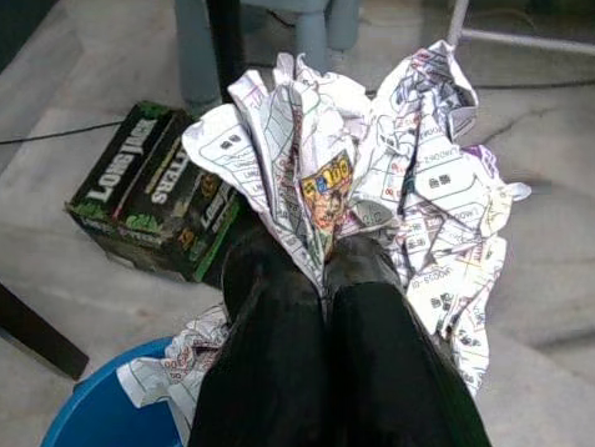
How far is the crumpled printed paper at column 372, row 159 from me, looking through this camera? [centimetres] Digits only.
10.4
